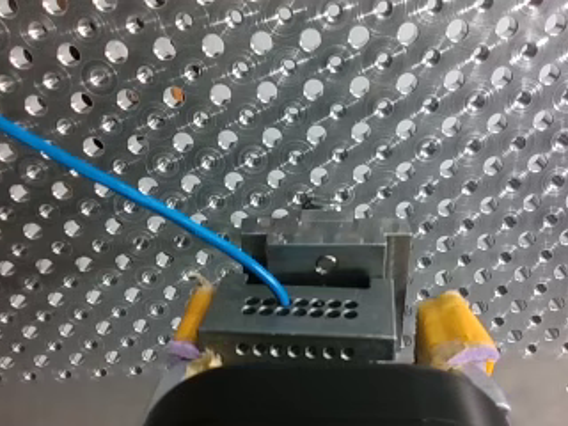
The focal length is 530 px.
**How far does the camera sit from the point at (263, 268)?**
I'd estimate 0.118 meters.

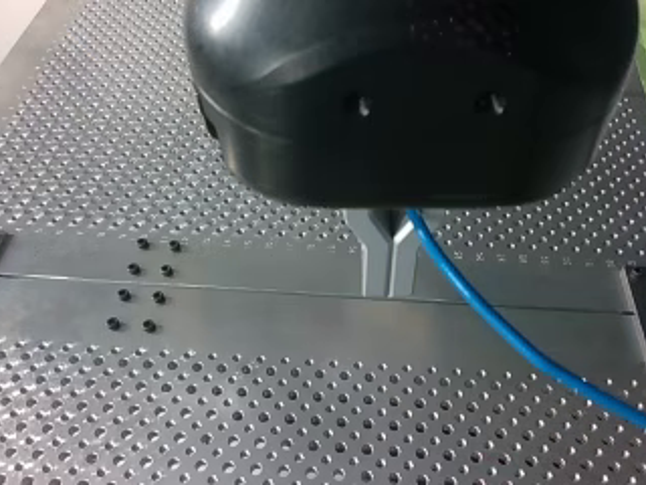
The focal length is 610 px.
**How far does the camera sit from the point at (128, 176)?**
I'd estimate 0.645 meters.

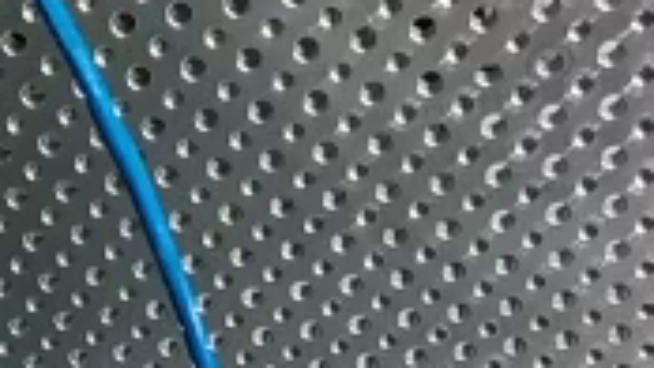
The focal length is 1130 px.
**How far does the camera sit from the point at (419, 73)?**
I'd estimate 0.401 meters.

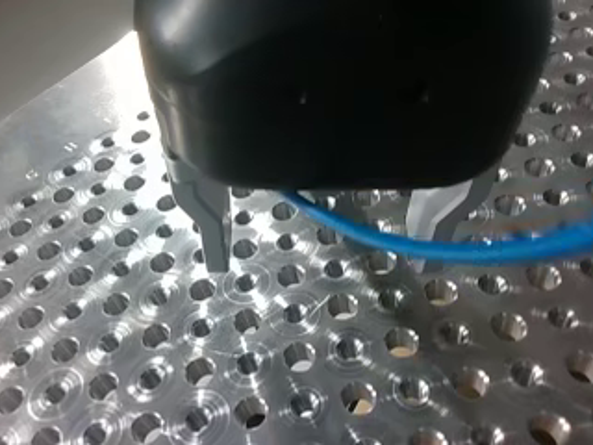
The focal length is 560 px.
**How far does the camera sit from the point at (562, 210)?**
I'd estimate 0.176 meters.

